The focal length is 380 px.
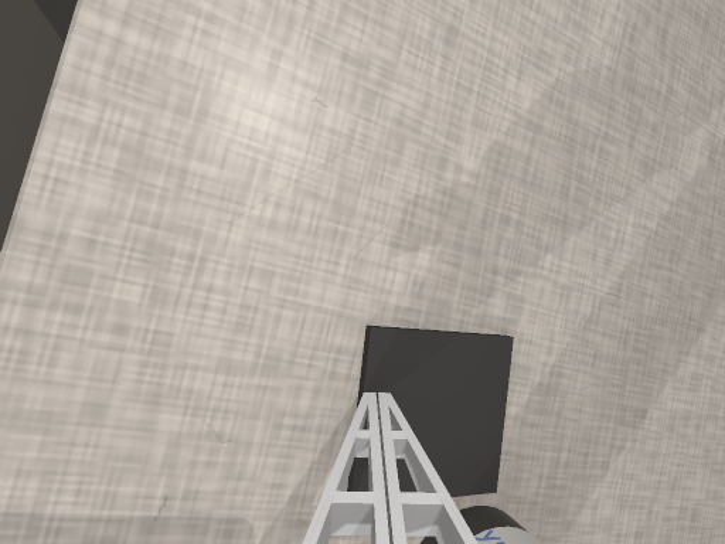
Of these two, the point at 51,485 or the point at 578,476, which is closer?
the point at 51,485

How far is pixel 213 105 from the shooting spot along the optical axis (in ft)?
0.43

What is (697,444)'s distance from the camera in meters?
0.23

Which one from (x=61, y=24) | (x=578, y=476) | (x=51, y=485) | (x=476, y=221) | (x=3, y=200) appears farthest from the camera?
(x=61, y=24)

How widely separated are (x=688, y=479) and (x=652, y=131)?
0.20 metres

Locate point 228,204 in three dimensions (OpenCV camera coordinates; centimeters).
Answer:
(-4.6, -2.3, 13.3)

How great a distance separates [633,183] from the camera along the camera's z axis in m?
0.20

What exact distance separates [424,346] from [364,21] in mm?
129

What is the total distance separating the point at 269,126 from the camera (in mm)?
137

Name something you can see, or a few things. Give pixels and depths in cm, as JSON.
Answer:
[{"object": "tile", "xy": [441, 401], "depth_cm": 15.9}]

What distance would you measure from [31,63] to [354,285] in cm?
84.4

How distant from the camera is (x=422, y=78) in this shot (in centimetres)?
15.8

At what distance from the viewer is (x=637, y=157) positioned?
0.20 m

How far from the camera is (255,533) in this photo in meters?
0.14

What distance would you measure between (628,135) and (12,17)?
2.734ft

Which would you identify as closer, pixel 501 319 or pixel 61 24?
pixel 501 319

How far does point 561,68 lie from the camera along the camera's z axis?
184 mm

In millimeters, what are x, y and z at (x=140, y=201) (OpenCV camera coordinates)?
(-71, -23, 124)
